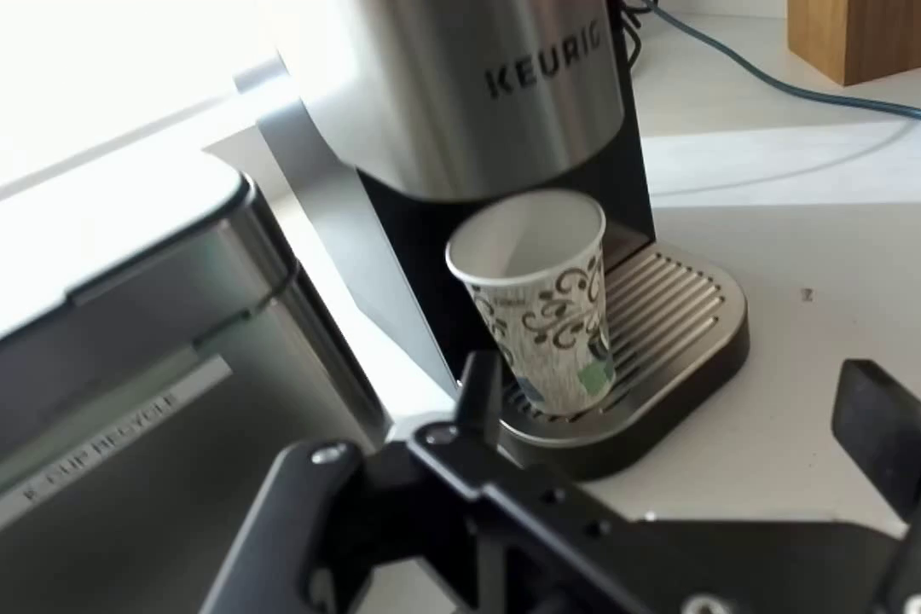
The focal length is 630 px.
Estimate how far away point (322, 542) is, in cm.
8.8
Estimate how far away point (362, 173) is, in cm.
33.7
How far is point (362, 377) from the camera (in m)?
0.40
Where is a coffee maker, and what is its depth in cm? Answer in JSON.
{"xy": [463, 107], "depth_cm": 25.3}
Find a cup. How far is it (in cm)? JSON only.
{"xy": [524, 248], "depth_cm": 36.3}
